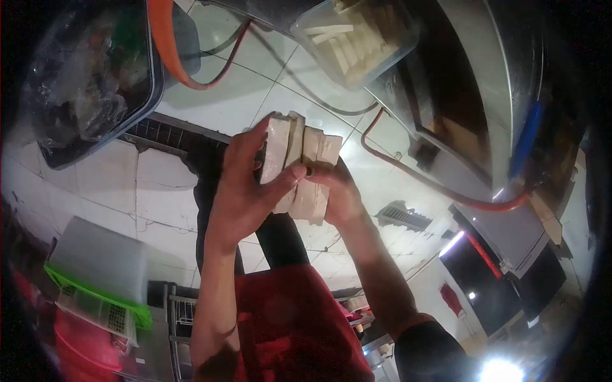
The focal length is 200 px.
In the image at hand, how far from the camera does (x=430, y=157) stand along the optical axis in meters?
0.951

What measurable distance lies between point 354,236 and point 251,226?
158 mm

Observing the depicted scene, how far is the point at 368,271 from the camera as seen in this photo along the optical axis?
29.2 centimetres

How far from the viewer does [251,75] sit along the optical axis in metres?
0.554

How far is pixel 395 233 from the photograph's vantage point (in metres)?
1.582

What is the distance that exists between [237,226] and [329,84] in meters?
0.642

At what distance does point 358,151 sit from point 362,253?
2.266 feet

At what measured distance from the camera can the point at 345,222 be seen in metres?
0.278

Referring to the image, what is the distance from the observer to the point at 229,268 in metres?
0.219

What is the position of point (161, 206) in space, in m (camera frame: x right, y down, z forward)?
(-0.654, 0.067, 0.744)

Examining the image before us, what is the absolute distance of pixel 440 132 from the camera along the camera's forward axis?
67.1 centimetres

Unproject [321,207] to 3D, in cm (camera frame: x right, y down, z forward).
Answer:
(2.6, 2.0, 26.0)

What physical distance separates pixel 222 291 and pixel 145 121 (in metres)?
0.690

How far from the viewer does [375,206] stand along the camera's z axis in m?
1.247

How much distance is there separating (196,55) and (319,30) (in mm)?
418

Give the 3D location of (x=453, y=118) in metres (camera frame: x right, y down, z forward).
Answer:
(0.654, -0.319, 0.613)

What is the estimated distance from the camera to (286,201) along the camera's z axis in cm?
22.8
